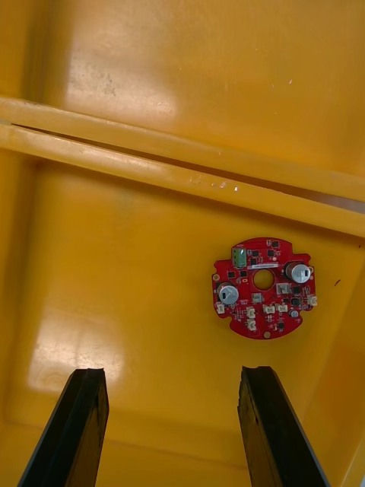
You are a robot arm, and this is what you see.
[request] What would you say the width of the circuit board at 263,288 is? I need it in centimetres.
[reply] roughly 8.9 centimetres
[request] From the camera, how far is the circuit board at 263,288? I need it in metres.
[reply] 0.269 metres from the camera.
